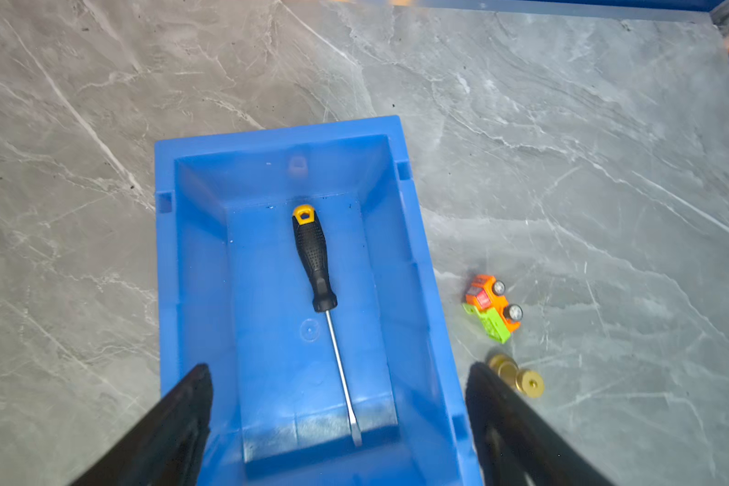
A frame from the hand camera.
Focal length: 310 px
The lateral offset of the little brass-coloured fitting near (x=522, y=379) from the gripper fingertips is 13.8 centimetres to the right.
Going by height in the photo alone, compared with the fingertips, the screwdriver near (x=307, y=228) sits higher.
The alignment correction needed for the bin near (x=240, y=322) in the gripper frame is 8.7 centimetres to the left and 11.3 centimetres down.
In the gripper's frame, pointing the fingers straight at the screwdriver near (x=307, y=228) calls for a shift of 2.9 centimetres to the left and 4.5 centimetres down.
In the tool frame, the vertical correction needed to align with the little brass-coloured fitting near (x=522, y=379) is 13.1 centimetres down.
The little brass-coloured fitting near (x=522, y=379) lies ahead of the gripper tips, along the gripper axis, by 9.3 centimetres.
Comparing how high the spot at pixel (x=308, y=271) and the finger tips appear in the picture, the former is higher.
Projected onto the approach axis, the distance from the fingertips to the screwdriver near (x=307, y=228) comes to 16.5 centimetres.
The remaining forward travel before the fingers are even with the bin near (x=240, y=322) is 13.4 centimetres.
